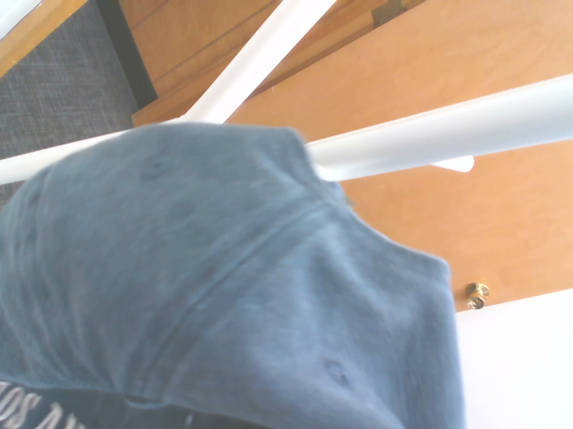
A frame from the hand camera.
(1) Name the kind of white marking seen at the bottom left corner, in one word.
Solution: Lettering
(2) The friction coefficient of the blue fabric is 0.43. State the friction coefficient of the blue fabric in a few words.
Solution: 0.43
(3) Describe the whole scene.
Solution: A faded blue cap rests against a frame of white poles. Behind it are orange-brown wooden panels with a small brass knob, and a patch of dark grey floor shows at the upper left.
(4) Please tell me whether the spot at pixel (x=418, y=232) or the spot at pixel (x=551, y=160) is farther from the camera.
Solution: spot at pixel (x=418, y=232)
(5) nearer the camera? the spot at pixel (x=132, y=115) or the spot at pixel (x=360, y=62)
Solution: spot at pixel (x=360, y=62)
(6) Check which of the spot at pixel (x=22, y=100) and the brass knob near (x=476, y=291) is farther from the camera.
Solution: spot at pixel (x=22, y=100)
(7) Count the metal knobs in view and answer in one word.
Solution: One
(8) Need the farther of the spot at pixel (x=480, y=181) and the spot at pixel (x=159, y=52) from the camera.
Solution: spot at pixel (x=159, y=52)
